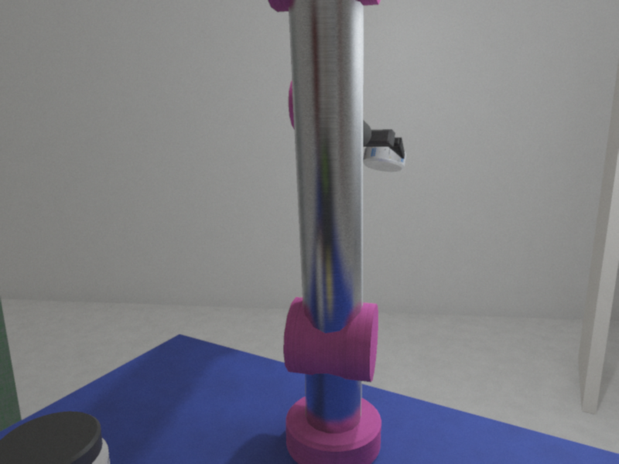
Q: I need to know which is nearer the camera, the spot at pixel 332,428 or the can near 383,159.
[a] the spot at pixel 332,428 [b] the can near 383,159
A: a
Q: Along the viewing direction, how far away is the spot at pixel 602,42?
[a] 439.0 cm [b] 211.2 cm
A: b
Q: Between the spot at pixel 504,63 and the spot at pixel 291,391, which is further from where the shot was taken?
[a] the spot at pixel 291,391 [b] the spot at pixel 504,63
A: b
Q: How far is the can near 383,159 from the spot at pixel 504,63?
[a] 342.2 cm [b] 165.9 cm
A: b
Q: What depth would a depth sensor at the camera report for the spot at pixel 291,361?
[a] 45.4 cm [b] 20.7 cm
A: a
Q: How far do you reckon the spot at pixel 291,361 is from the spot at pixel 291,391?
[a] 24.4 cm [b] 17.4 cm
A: b
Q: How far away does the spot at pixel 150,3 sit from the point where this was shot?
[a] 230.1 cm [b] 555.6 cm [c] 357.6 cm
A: a
